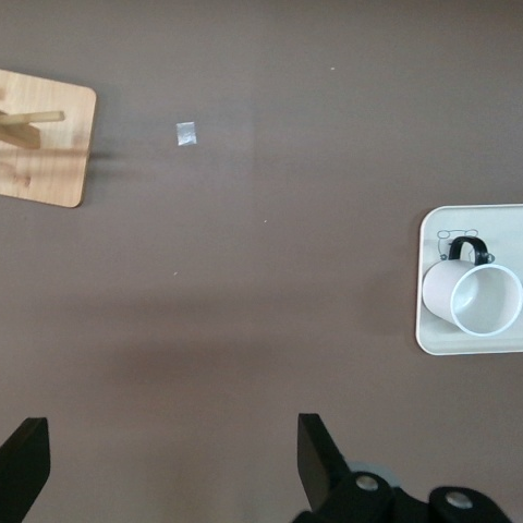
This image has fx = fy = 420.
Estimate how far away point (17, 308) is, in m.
0.602
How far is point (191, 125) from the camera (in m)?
0.573
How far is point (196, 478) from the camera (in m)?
0.647
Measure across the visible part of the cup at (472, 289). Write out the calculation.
Real size ≈ 12.2 cm
Endpoints: (440, 263), (512, 322)
Size in the image = √((512 - 440)² + (322 - 263)²) = 93 px
